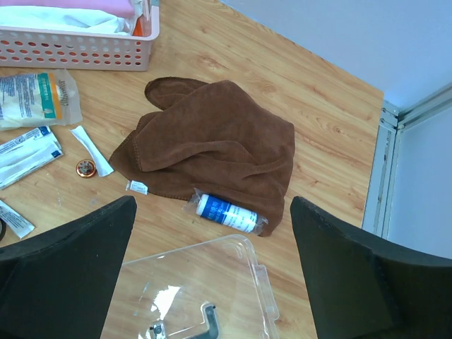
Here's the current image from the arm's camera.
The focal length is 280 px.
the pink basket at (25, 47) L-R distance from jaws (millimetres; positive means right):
-256
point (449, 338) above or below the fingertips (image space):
below
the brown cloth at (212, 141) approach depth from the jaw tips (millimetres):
209
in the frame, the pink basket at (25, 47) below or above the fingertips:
above
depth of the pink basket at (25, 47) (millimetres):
359
